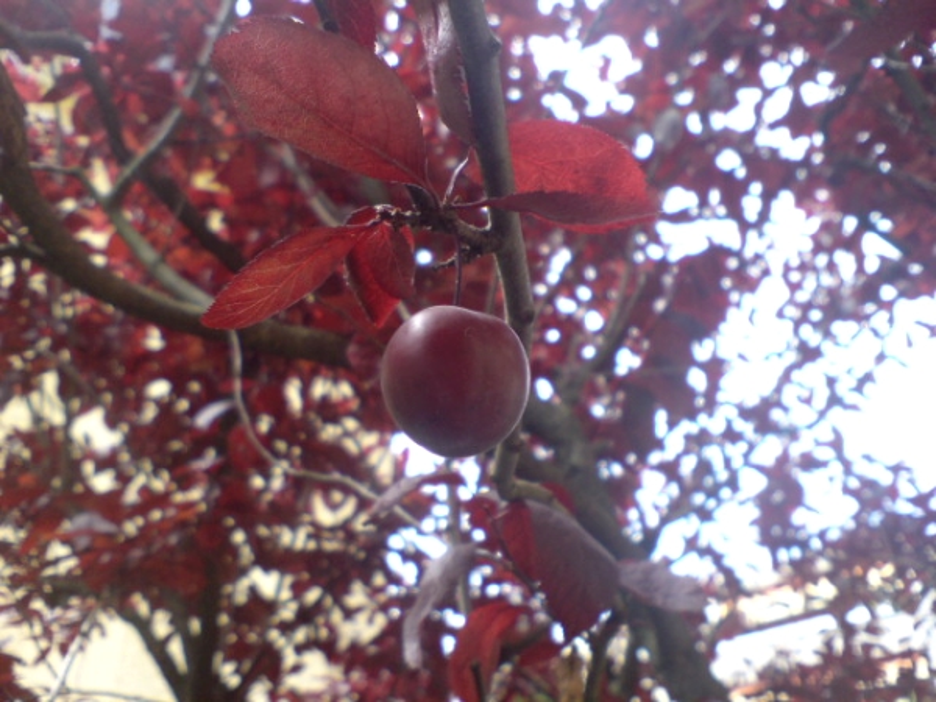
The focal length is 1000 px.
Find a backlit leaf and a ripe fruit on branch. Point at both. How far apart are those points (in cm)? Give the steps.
Backlit leaf: at (323, 97), depth: about 15.7 cm
Ripe fruit on branch: at (456, 379), depth: about 17.6 cm
Gap across the image: about 5.0 cm
Depth gap = 17.6 - 15.7 = 1.9 cm
Distance = sqrt(gap across the image^2 + depth gap^2) = sqrt(5.0^2 + 1.9^2) = 5.3 cm
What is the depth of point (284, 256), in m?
0.17
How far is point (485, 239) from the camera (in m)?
0.17
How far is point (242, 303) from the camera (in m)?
0.18
